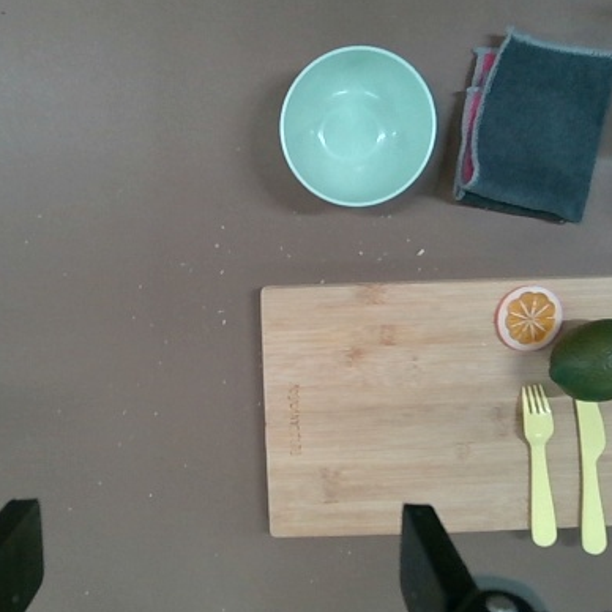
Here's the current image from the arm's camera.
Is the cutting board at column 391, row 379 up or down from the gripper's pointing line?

For pointing at the cutting board at column 391, row 379, the required vertical shift in gripper coordinates is down.

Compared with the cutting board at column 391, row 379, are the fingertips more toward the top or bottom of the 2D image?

The fingertips are closer to the bottom edge than the cutting board at column 391, row 379.

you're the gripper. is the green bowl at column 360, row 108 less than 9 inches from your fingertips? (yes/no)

no

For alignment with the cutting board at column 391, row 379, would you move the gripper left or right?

To line up with the cutting board, the gripper must shift right.

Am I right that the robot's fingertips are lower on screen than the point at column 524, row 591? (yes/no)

No.

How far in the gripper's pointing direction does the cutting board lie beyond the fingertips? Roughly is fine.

In the gripper's forward direction, the gap from the tips to the cutting board measures 15 inches.

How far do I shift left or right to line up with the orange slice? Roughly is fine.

The lateral offset of the orange slice from the gripper fingertips is 9 inches right.

